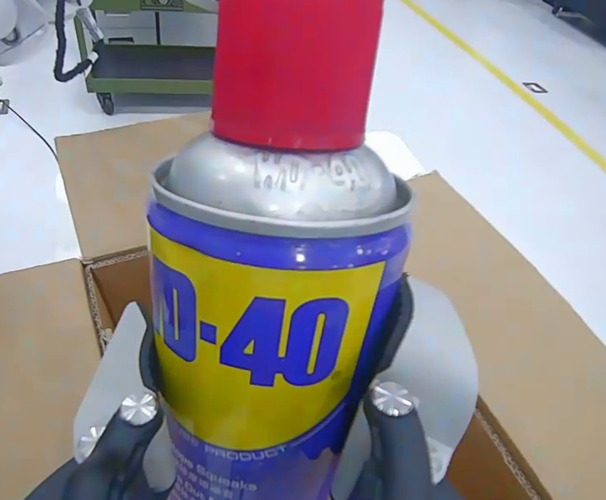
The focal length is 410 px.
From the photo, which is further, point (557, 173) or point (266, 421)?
point (557, 173)

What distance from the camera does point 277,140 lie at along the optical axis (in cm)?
8.2

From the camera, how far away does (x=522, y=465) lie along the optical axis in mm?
261

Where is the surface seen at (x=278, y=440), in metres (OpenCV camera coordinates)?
(-0.006, 0.047, 0.094)

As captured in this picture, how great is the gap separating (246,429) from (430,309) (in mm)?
53

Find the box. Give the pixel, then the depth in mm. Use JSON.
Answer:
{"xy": [1, 383], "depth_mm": 223}

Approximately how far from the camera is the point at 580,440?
27.4cm

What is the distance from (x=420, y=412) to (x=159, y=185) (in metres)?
0.075

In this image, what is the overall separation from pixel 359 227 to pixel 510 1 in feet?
13.662

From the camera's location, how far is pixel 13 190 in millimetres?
1297

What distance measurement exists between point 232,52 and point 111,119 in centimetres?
183.0

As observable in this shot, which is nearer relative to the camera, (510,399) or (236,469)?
(236,469)

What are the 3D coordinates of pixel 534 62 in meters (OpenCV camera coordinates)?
(1.409, -1.144, 2.768)

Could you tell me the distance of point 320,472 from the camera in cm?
10.4

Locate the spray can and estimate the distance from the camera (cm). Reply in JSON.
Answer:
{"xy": [268, 316], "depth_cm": 8.1}

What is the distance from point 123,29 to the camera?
1663 mm

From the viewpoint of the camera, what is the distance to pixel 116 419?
76 millimetres

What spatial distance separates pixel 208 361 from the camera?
0.286ft
